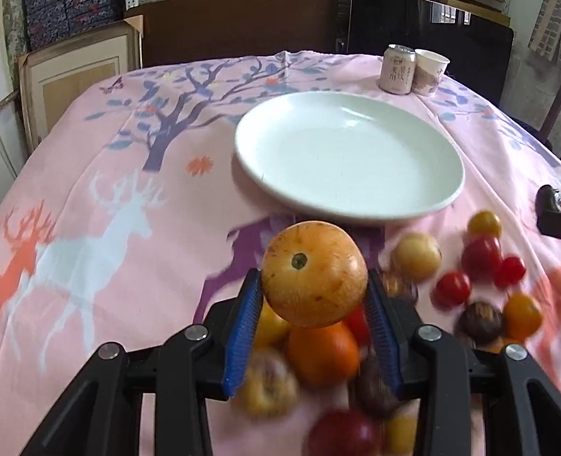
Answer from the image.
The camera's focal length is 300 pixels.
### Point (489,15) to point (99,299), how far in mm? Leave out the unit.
1831

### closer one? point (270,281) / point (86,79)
point (270,281)

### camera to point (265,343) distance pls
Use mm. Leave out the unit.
166

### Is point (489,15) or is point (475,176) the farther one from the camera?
point (489,15)

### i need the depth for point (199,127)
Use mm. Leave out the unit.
383

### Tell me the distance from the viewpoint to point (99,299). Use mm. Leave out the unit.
204

